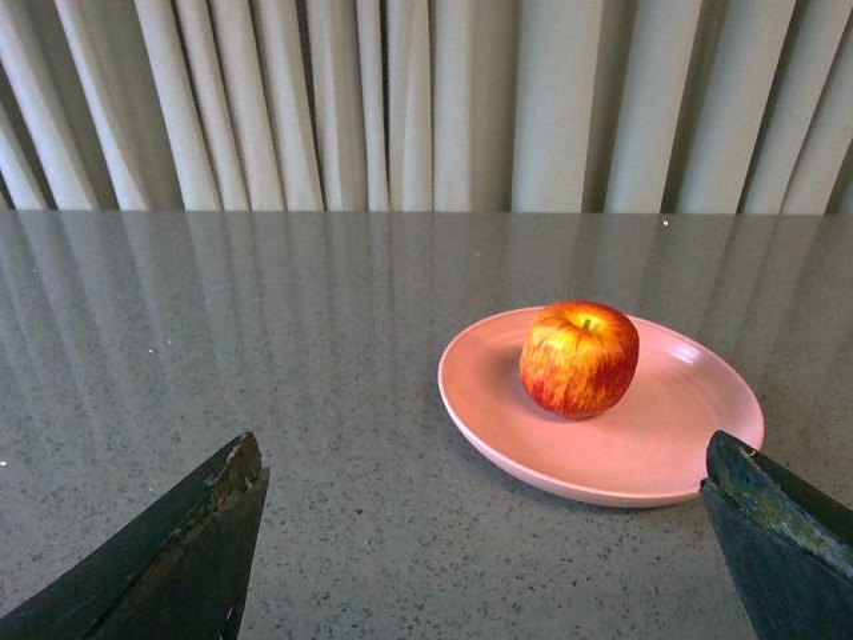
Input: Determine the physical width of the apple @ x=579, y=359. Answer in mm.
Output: The real-world width of the apple @ x=579, y=359 is close to 65 mm.
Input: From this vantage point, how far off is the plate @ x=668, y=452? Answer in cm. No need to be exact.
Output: The range from the camera to the plate @ x=668, y=452 is 31 cm.
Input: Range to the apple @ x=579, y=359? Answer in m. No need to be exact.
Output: The camera is separated from the apple @ x=579, y=359 by 0.30 m.
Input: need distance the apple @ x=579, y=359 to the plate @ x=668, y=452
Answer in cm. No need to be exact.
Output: The segment joining the apple @ x=579, y=359 and the plate @ x=668, y=452 has a length of 8 cm.
